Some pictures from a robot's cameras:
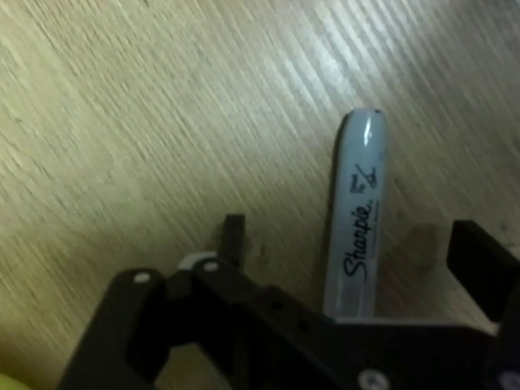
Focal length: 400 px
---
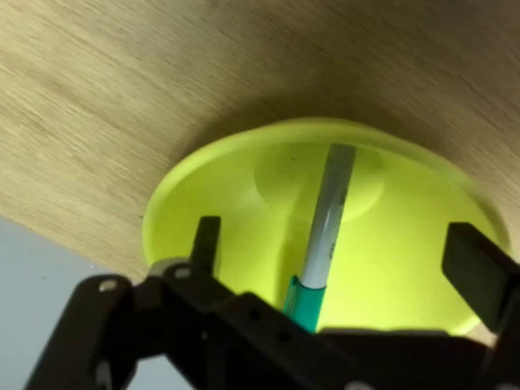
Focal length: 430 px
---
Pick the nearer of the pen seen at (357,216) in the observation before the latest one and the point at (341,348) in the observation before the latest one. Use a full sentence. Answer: Between the pen seen at (357,216) in the observation before the latest one and the point at (341,348) in the observation before the latest one, the one more in the foreground is the point at (341,348) in the observation before the latest one.
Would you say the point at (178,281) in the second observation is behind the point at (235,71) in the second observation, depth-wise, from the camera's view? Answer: No
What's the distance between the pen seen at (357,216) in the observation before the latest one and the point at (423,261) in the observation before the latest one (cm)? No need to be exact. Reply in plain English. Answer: Straight-line distance, the pen seen at (357,216) in the observation before the latest one to the point at (423,261) in the observation before the latest one: 4 centimeters.
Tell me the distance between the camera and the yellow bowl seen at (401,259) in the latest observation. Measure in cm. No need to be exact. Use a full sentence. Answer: Measured from the camera, the yellow bowl seen at (401,259) in the latest observation is 24 centimeters away.
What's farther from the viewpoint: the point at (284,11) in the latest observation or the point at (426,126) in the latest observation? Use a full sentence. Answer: When the point at (284,11) in the latest observation and the point at (426,126) in the latest observation are compared by camera distance, the farther is the point at (426,126) in the latest observation.
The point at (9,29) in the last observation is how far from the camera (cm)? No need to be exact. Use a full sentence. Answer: Relative to the camera, the point at (9,29) in the last observation sits at a depth of 22 centimeters.
